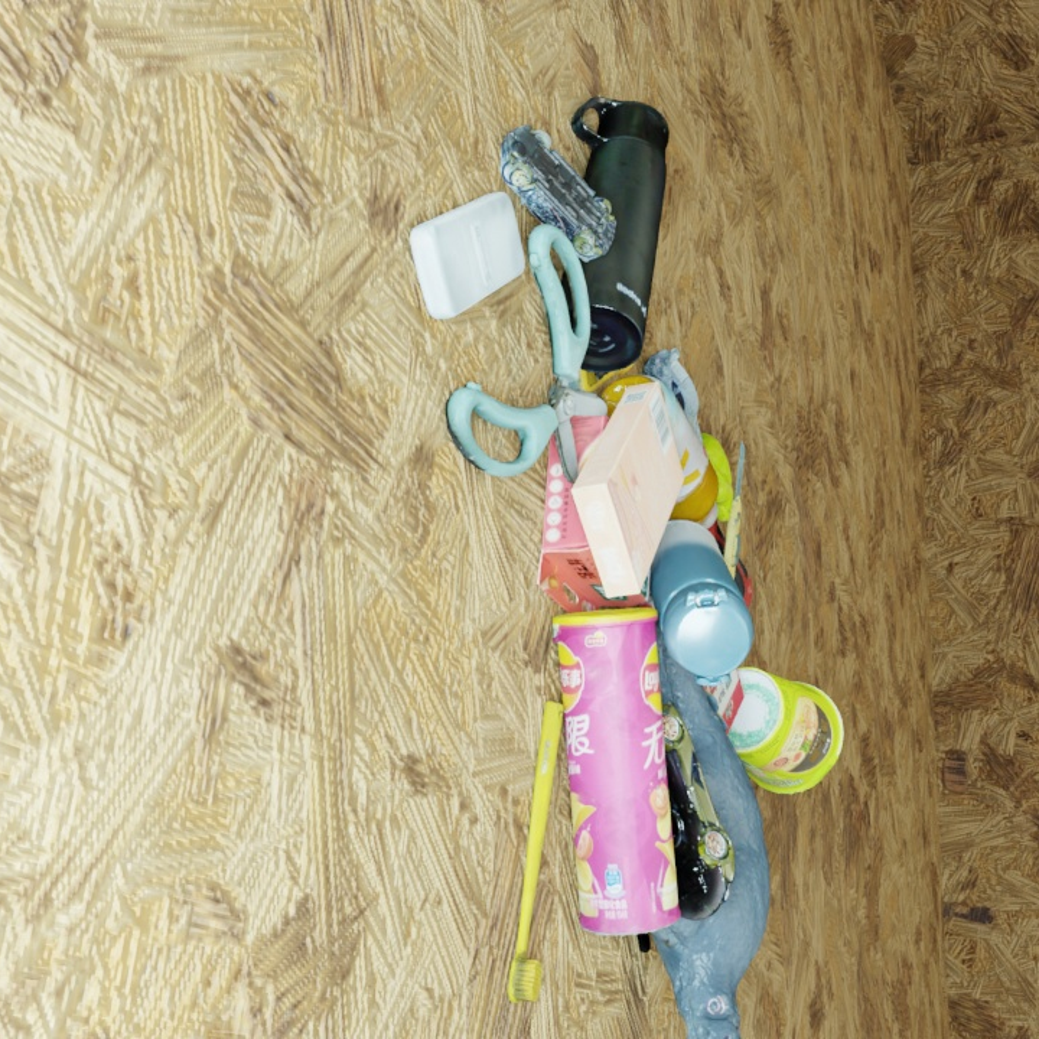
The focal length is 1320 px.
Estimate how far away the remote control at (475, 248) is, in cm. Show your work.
Edges: (417, 279), (520, 233)
Real size across the view ≈ 6.9 cm
Apparent size = √((520 - 417)² + (279 - 233)²) = 113 px
Depth = focal length × real size / apparent size = 1320 × 6.9 / 113 = 80.6 cm
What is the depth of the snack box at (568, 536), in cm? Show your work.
Edges: (576, 416), (615, 608)
Real size across the view ≈ 14.0 cm
Apparent size = √((615 - 576)² + (608 - 416)²) = 196 px
Depth = focal length × real size / apparent size = 1320 × 14.0 / 196 = 94.3 cm
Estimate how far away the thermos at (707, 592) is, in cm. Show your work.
Edges: (670, 521), (722, 678)
Real size across the view ≈ 12.2 cm
Apparent size = √((722 - 670)² + (678 - 521)²) = 165 px
Depth = focal length × real size / apparent size = 1320 × 12.2 / 165 = 97.6 cm
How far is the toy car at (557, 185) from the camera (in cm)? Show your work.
Edges: (504, 136), (607, 250)
Real size across the view ≈ 10.6 cm
Apparent size = √((607 - 504)² + (250 - 136)²) = 154 px
Depth = focal length × real size / apparent size = 1320 × 10.6 / 154 = 90.9 cm
